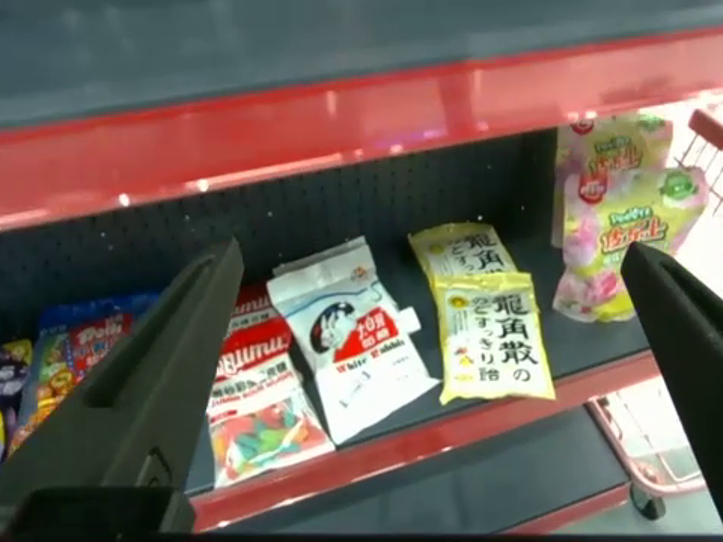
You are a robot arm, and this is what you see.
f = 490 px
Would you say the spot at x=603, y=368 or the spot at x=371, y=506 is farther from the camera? The spot at x=371, y=506.
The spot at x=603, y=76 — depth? About 26.3 cm.
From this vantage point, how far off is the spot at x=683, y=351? About 9.9 cm.
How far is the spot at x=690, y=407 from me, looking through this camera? About 9.6 cm.
